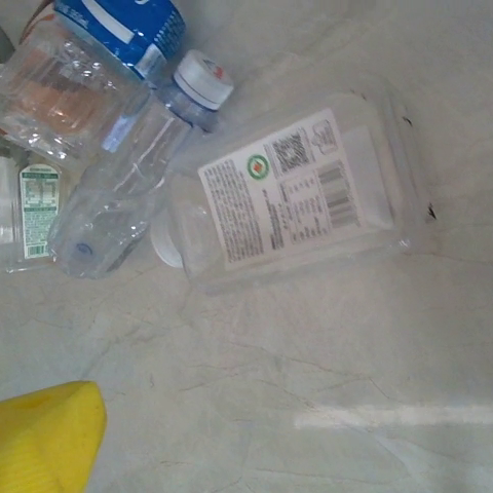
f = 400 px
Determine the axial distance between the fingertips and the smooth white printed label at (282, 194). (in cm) The smooth white printed label at (282, 194) is 12.5 centimetres ahead.
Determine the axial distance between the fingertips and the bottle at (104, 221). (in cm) The bottle at (104, 221) is 18.6 centimetres ahead.
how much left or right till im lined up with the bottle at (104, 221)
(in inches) Maybe 5.3 inches to the left.
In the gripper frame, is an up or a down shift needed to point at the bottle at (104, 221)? In the gripper's own frame, the vertical direction toward the bottle at (104, 221) is down.
